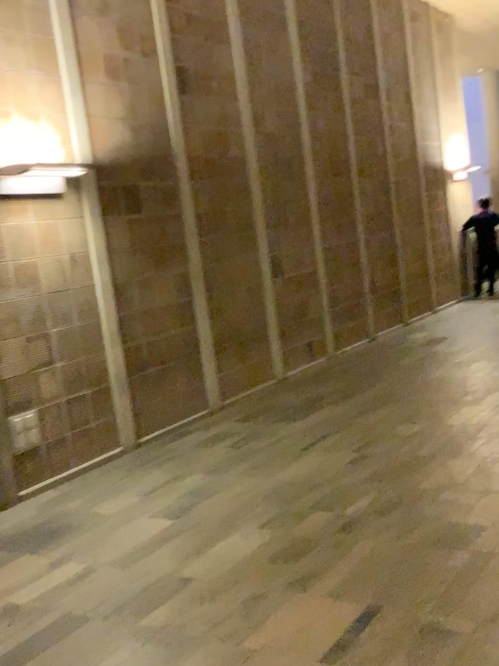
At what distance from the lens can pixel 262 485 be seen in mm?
4786

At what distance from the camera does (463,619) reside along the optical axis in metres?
2.89

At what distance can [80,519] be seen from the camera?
4549mm

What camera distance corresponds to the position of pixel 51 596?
3.53 metres

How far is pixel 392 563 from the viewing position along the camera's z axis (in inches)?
135

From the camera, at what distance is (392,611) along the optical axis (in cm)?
301

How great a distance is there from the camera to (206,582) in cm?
349

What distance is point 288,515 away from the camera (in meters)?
4.22

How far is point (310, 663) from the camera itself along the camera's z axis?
272 cm
